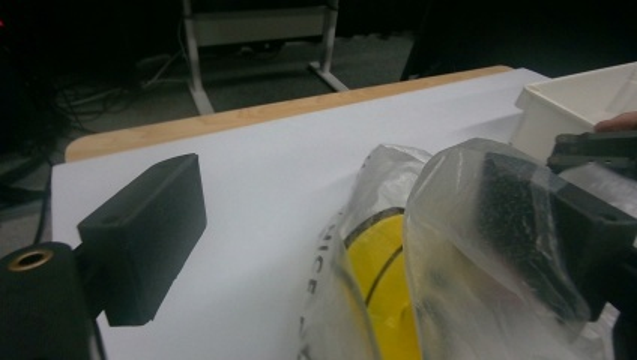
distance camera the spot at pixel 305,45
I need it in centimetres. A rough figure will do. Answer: In camera coordinates, the spot at pixel 305,45 has a depth of 236 cm.
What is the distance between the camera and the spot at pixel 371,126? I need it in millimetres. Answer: The spot at pixel 371,126 has a depth from the camera of 424 mm.
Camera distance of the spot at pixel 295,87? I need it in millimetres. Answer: The z-distance from the camera to the spot at pixel 295,87 is 1861 mm.
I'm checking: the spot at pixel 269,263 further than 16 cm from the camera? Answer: Yes.
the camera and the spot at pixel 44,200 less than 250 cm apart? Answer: Yes.
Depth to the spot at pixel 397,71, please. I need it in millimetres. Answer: The spot at pixel 397,71 sits 2164 mm from the camera.
